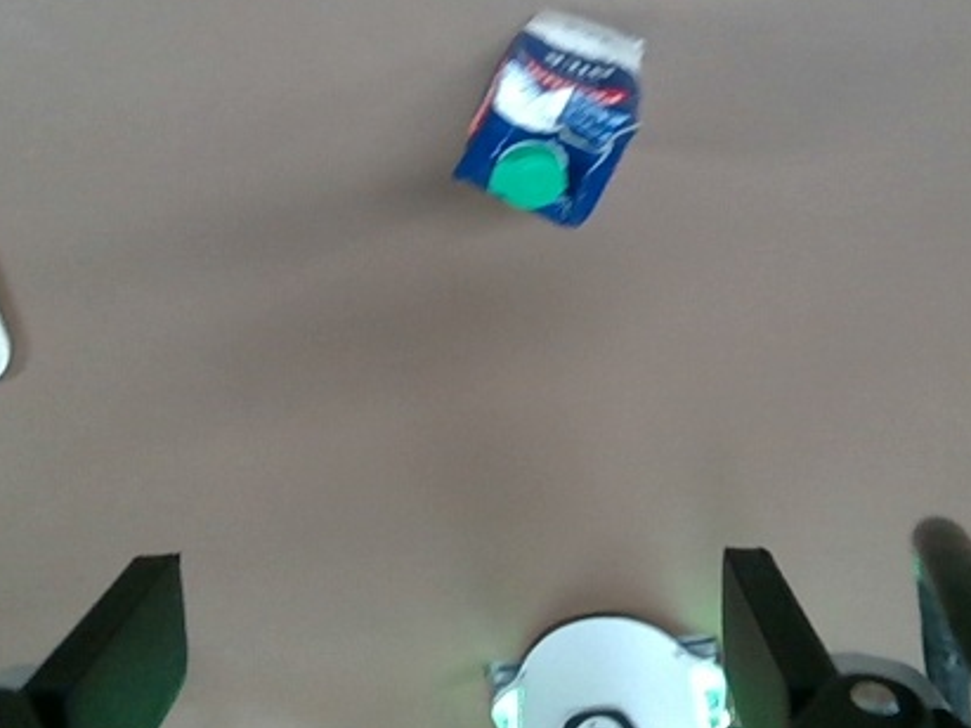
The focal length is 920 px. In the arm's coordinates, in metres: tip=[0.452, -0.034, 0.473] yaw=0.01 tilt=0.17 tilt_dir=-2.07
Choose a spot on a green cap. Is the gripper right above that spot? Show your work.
Green cap: at (532, 176)
Where the gripper would land: (534, 200)
Error right in the picture ≈ -0.001 m
Error up in the picture ≈ 0.013 m
Picture right, in the arm's axes = (cos(yaw), sin(yaw)) = (cos(0.01), sin(0.01)) = (1.000, 0.010)
Picture up, in the arm's axes = (-sin(yaw), cos(yaw)) = (-0.010, 1.000)
Move = error right × picture right + error up × picture up = -0.001 × (1.000, 0.010) + 0.013 × (-0.010, 1.000) = (-0.001, 0.013) m
New position = tip + move = (0.452, -0.034) + (-0.001, 0.013) = (0.451, -0.021) m
Length of the move = √((-0.001)² + 0.013²) = 0.013 m
Lined up (within 0.02 m)? 0.013 < 0.02, so yes
